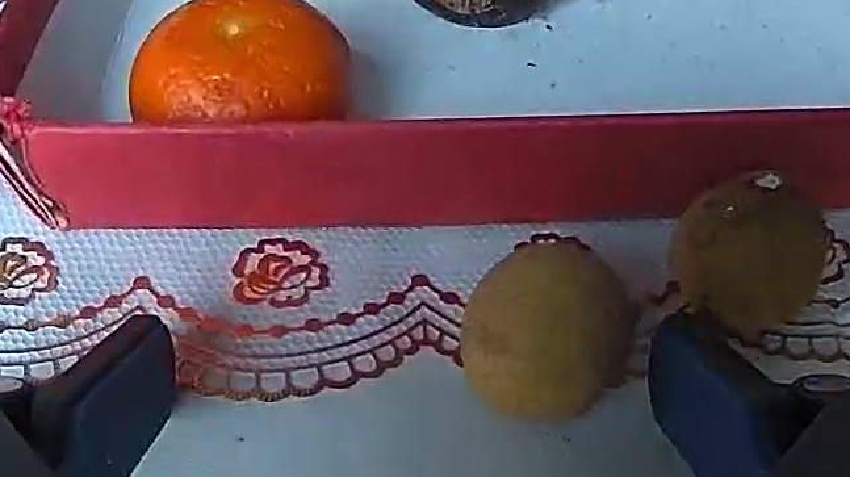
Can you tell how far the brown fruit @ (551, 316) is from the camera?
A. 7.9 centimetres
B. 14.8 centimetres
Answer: B. 14.8 centimetres
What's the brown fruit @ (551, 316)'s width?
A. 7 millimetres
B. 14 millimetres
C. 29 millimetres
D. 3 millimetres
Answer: C. 29 millimetres
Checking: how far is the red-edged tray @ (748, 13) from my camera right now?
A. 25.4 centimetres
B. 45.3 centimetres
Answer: A. 25.4 centimetres
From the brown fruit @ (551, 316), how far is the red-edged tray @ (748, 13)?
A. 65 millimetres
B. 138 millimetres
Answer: B. 138 millimetres
